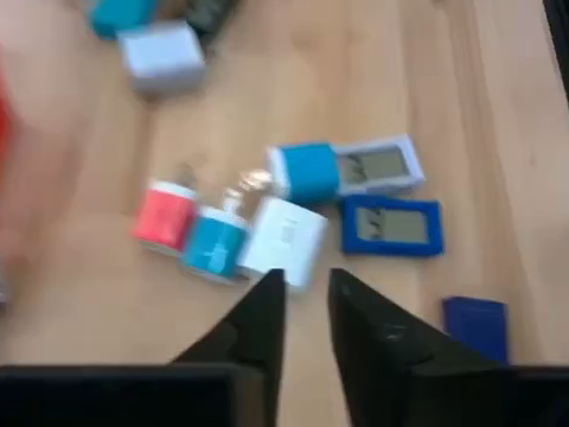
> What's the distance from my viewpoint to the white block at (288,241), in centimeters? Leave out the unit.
21.0
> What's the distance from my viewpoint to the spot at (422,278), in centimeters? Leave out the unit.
24.4
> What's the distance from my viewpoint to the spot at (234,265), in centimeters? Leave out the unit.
20.4
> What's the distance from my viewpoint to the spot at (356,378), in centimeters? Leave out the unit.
8.1
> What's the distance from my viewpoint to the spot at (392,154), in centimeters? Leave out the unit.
25.7
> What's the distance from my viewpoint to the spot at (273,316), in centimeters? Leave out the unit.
7.6
